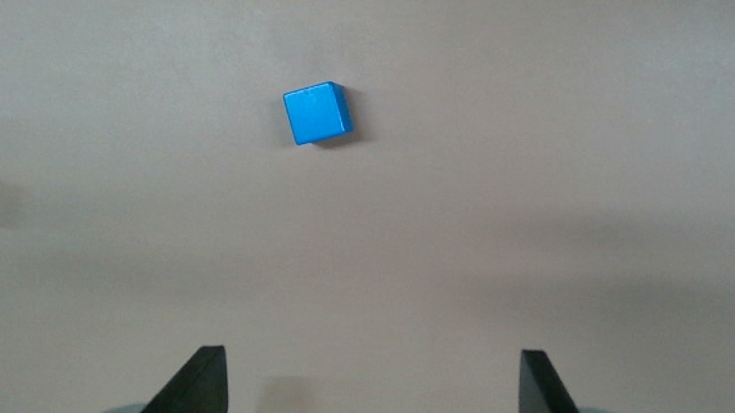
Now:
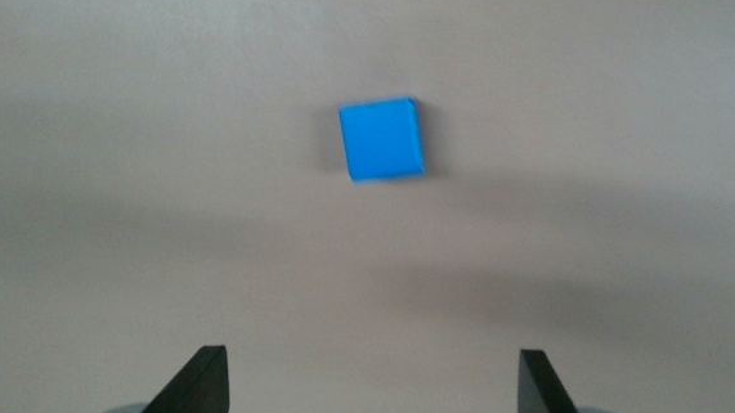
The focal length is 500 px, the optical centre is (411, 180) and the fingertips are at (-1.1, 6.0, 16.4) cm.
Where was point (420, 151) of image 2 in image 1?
[342, 116]
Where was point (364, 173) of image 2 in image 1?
[305, 138]
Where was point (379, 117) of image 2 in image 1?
[311, 96]
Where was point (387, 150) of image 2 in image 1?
[319, 118]
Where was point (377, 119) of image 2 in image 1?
[309, 97]
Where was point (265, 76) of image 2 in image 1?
[232, 81]
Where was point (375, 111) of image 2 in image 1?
[308, 92]
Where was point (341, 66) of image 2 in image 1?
[285, 67]
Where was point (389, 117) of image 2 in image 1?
[318, 95]
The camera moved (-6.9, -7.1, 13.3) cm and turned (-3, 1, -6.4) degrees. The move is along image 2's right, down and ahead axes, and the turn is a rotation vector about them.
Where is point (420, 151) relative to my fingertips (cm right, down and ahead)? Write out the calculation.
In image 1: (342, 116)
Lens distortion: small
Without the rotation = (342, 116) rotated by (3, -1, 6.4) degrees = (342, 81)
Shift in x = 342 - 420 = -78 px
Pixels from centre = 342 - 411 = -69 px
Depth = (focal length · move right - pixels from centre · move ahead) / shift = (500 · (-6.9) - (-69) · 13.3) / (-78) = (-3450 - (-917.7)) / (-78) = -2532.3 / (-78) = 32.5 cm
Right of the camera = (x - centre x) · depth / focal length = (420 - 411) · 32.5 / 500 = 0.6 cm
Down from the camera = (y - centre y) · depth / focal length = (151 - 180) · 32.5 / 500 = -1.9 cm
Offset = (right, down, depth) - fingertips = (0.6, -1.9, 32.5) - (-1.1, 6.0, 16.4) = (1.7, -7.9, 16.1) cm
Between the fingers? no
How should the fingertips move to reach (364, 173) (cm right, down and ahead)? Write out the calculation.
In image 1: (305, 138)
Lens distortion: small
Without the rotation = (305, 138) rotated by (3, -1, 6.4) degrees = (302, 99)
Shift in y = 99 - 173 = -74 px
Pixels from centre = 99 - 180 = -81 px
Depth = (focal length · move down - pixels from centre · move ahead) / shift = (500 · (-7.1) - (-81) · 13.3) / (-74) = (-3550 - (-1077.3)) / (-74) = -2472.7 / (-74) = 33.4 cm
Right of the camera = (x - centre x) · depth / focal length = (364 - 411) · 33.4 / 500 = -3.1 cm
Down from the camera = (y - centre y) · depth / focal length = (173 - 180) · 33.4 / 500 = -0.5 cm
Offset = (right, down, depth) - fingertips = (-3.1, -0.5, 33.4) - (-1.1, 6.0, 16.4) = (-2.0, -6.5, 17.0) cm
Between the fingers? no
